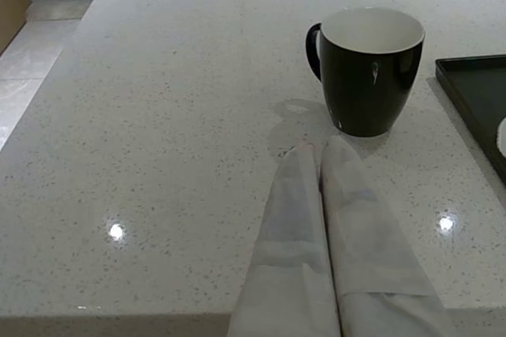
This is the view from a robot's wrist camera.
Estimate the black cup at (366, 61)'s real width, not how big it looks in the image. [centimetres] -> 9.0
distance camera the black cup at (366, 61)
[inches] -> 16.3
